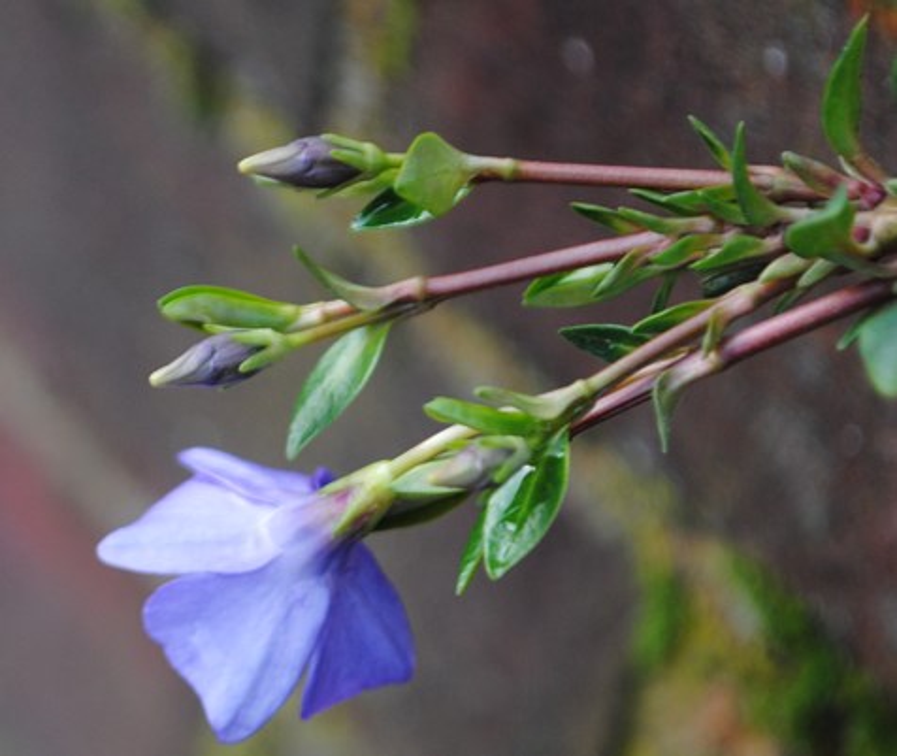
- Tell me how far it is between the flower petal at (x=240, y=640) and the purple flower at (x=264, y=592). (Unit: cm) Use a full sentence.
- As the crow flies, the flower petal at (x=240, y=640) to the purple flower at (x=264, y=592) is 0.5 centimeters.
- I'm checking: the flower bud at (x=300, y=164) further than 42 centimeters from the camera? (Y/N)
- N
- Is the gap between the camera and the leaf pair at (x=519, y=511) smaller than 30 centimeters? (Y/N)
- Y
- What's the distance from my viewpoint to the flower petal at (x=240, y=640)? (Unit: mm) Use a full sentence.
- From where the picture was taken, the flower petal at (x=240, y=640) is about 207 millimeters away.
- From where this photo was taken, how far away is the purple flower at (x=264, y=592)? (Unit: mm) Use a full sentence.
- The purple flower at (x=264, y=592) sits 210 millimeters from the camera.
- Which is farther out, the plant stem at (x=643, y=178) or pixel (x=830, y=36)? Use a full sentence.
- Between the plant stem at (x=643, y=178) and pixel (x=830, y=36), the object deeper in the scene is pixel (x=830, y=36).
